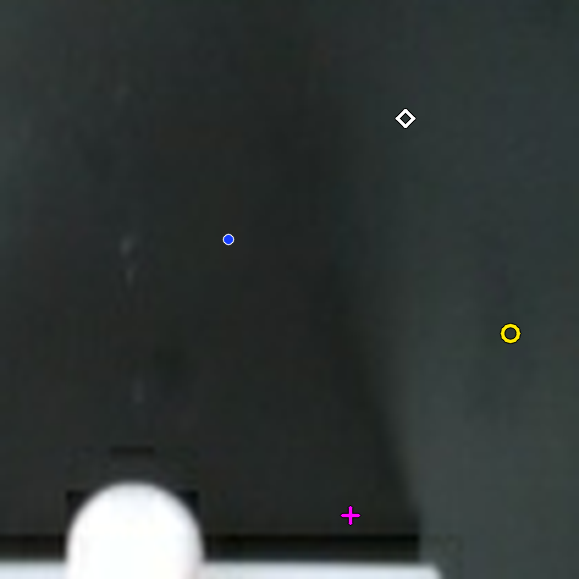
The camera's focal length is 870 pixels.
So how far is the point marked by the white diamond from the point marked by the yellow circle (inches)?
Around 1.2 inches, point to point.
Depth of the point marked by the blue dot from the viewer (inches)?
It's 6.0 inches away.
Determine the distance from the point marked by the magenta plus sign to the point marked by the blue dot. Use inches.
Straight line: 1.5 inches.
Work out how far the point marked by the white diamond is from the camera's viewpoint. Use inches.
Maybe 6.1 inches.
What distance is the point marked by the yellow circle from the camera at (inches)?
Somewhere near 6.5 inches.
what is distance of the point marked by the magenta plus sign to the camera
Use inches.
Approximately 6.5 inches.
